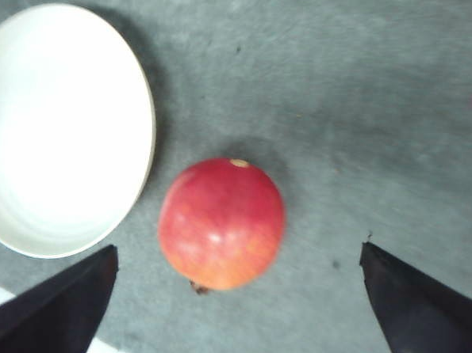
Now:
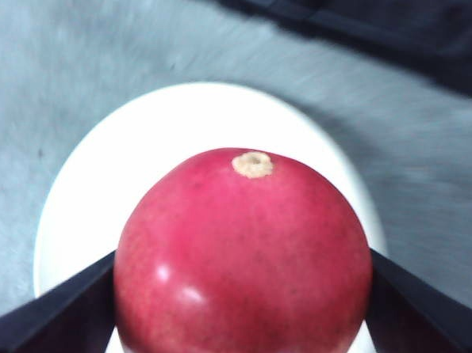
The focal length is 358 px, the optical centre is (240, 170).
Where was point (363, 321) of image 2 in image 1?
on the gripper
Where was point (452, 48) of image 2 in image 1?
out of view
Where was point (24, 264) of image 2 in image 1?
out of view
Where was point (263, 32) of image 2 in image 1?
out of view
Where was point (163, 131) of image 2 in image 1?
[19, 55]
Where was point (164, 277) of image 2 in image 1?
moved
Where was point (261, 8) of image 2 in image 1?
out of view
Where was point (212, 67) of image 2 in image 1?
[47, 1]
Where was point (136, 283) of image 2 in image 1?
moved
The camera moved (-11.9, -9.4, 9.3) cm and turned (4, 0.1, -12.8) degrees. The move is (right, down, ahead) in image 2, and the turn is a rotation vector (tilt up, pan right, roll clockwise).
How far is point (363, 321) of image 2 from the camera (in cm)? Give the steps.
Match in image 1: it moves with the camera, so can't triangulate
Depth by eye ~ 8.6 cm
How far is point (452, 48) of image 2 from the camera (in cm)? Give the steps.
Match in image 1: out of view, so can't triangulate
Depth by eye ~ 17.5 cm
